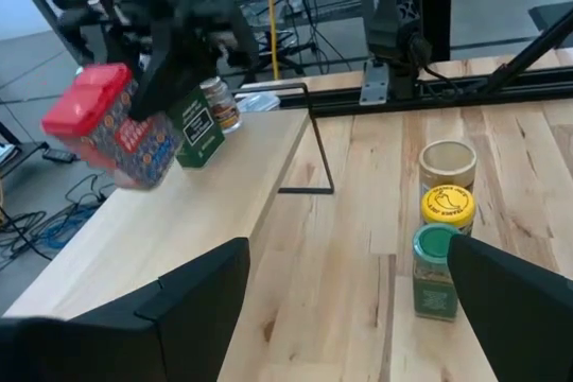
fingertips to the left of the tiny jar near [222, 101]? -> no
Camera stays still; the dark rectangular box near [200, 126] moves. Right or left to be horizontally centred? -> right
